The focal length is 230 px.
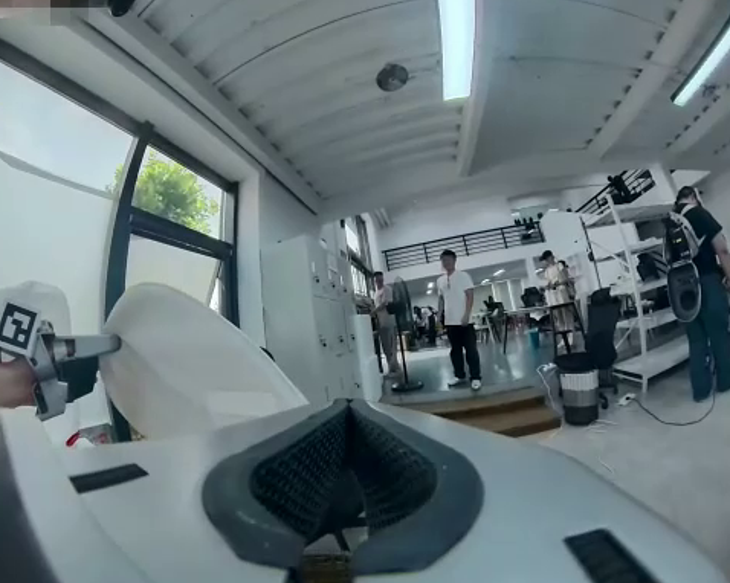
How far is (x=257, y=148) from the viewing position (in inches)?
64.89

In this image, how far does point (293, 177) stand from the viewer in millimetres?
2260

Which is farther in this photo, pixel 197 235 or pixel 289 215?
pixel 289 215

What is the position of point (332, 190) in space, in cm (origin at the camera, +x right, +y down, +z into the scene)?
(-41.5, -132.1, 281.4)

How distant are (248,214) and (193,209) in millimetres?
455

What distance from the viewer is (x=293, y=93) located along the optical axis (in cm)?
139.1

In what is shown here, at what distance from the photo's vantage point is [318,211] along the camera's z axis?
2946mm

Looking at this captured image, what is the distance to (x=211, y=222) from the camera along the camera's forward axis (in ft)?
5.452

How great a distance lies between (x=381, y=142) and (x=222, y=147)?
4.962 feet

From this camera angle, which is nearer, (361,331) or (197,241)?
(197,241)

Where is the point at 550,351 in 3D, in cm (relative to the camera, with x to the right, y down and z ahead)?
(294.1, 95.5, 308.5)

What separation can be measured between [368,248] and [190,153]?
412.9 cm

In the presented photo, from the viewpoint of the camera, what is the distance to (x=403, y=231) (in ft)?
17.074

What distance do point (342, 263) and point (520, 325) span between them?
4.990 m

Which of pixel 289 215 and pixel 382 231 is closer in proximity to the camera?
pixel 289 215

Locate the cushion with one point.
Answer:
(185,351)

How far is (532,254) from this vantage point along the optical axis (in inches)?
184.96

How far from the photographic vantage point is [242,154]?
1583 millimetres
